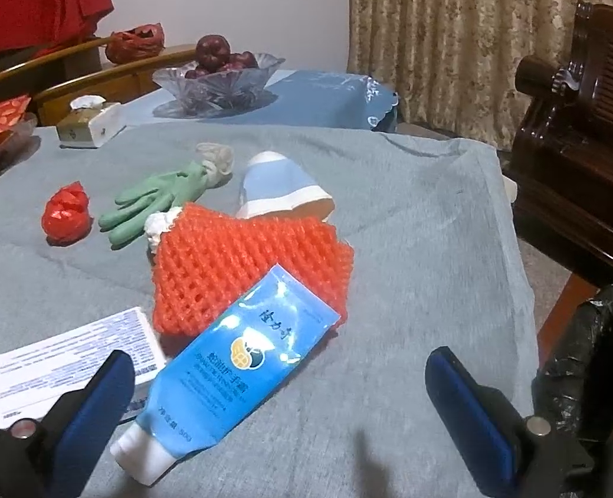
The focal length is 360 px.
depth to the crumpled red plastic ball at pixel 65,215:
301 millimeters
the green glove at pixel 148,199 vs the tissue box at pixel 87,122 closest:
The green glove
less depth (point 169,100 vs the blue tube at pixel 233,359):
The blue tube at pixel 233,359
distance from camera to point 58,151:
556 millimeters
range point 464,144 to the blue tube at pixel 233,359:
373 millimeters
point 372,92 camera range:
925 millimeters
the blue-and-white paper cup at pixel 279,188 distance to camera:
296 millimeters
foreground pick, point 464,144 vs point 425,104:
Point 464,144
